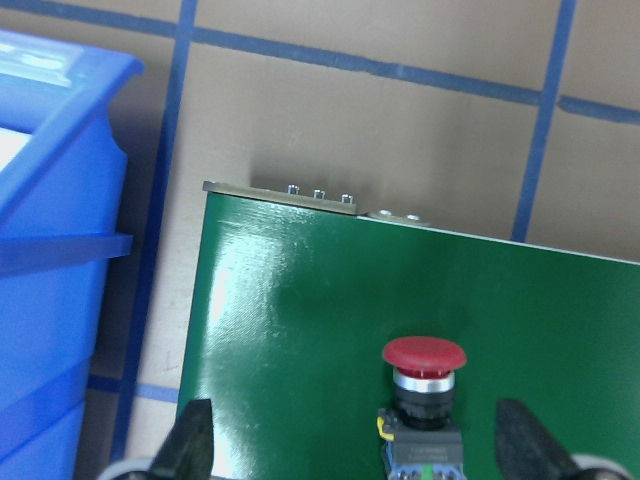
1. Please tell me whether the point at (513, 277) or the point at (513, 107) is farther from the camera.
the point at (513, 107)
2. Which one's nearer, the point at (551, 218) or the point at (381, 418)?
the point at (381, 418)
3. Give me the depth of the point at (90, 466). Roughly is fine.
380 mm
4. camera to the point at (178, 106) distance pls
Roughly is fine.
356 mm
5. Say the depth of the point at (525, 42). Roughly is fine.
345 mm
